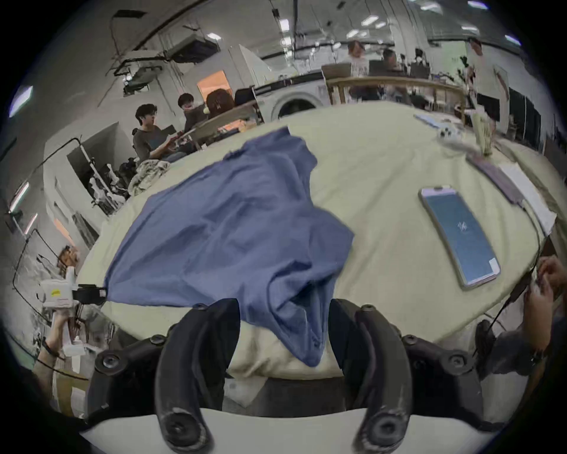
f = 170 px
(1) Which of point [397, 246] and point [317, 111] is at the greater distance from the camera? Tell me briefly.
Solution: Probably point [317, 111].
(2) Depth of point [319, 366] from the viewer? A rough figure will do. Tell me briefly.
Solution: Roughly 101 mm.
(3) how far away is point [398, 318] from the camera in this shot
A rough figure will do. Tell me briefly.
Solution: 104 mm.
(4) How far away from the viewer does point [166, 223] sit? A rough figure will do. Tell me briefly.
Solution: It's 322 mm away.
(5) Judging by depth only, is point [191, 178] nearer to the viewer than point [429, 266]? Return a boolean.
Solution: False
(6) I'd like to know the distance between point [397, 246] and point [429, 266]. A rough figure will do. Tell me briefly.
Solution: roughly 41 mm
